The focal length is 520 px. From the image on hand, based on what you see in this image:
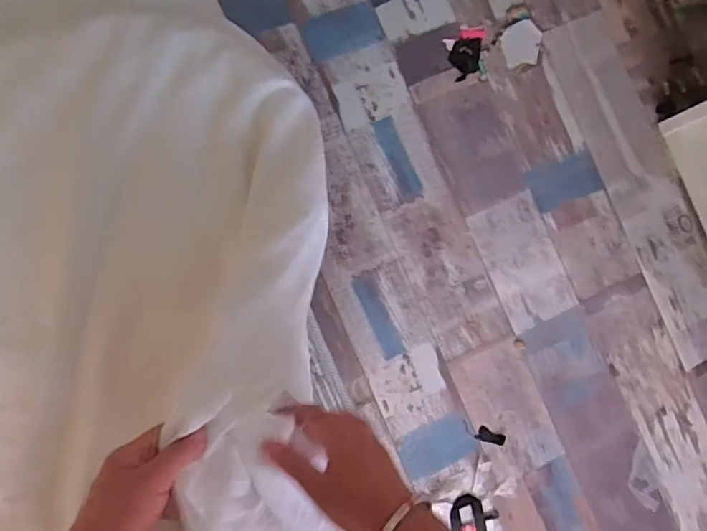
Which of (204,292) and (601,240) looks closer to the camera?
(204,292)

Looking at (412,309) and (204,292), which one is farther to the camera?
(412,309)

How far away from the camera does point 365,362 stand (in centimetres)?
110.4

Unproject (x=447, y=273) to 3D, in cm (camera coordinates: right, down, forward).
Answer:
(20.5, 1.6, 113.9)

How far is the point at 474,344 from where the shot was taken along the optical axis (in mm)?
1136

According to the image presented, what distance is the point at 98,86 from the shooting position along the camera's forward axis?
544 mm

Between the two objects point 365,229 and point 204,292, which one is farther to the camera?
point 365,229

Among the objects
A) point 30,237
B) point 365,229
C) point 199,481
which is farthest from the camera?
point 365,229

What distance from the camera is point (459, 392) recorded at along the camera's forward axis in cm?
113.1

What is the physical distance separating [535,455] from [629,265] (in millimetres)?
478

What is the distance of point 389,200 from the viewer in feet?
3.687

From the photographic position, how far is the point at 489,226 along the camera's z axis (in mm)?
1152

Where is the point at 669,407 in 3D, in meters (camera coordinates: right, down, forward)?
(0.718, 0.322, 1.184)

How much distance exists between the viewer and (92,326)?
0.544 meters

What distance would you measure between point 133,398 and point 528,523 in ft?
3.146

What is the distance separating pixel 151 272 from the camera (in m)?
0.557

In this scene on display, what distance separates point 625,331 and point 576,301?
0.439 ft

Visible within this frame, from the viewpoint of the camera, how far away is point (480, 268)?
1152 mm

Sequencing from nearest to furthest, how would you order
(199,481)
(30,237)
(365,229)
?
(199,481), (30,237), (365,229)

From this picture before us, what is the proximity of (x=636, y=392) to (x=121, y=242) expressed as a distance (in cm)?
112.6

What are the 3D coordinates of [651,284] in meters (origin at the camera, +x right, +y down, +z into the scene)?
(0.681, 0.043, 1.190)

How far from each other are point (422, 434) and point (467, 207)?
500 millimetres

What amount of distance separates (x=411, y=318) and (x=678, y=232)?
2.081 ft
